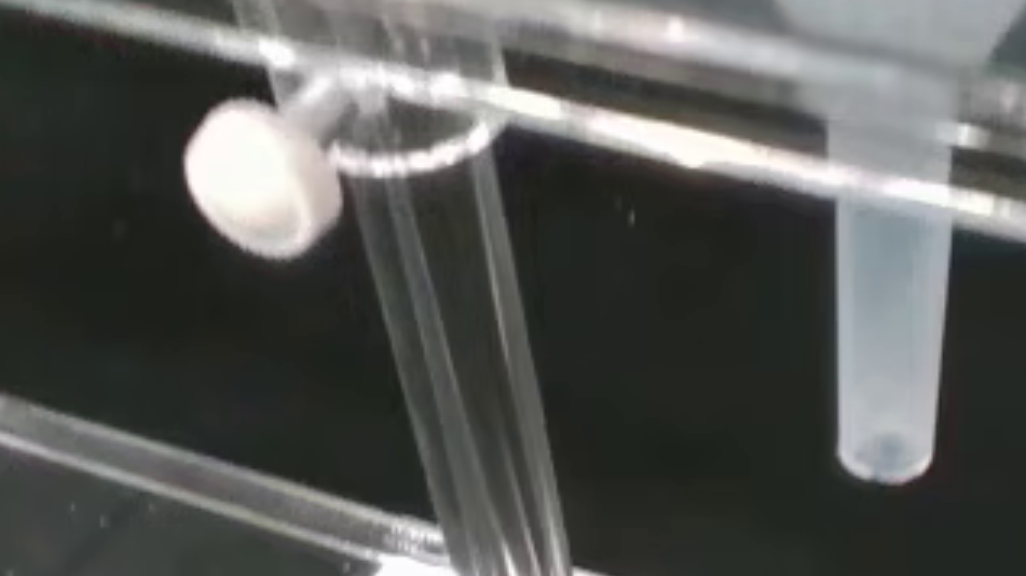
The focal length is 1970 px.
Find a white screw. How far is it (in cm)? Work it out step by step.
Location: (270, 179)
Opposite edges: (259, 256), (268, 104)
Size in the image = √((268 − 259)² + (256 − 104)²) = 152 px
Real size ≈ 1.4 cm
Depth = focal length × real size ÷ size in the image = 1970 × 1.4 ÷ 152 = 18.1 cm
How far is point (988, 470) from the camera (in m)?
0.361
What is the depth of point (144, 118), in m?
0.457
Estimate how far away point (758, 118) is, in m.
0.141
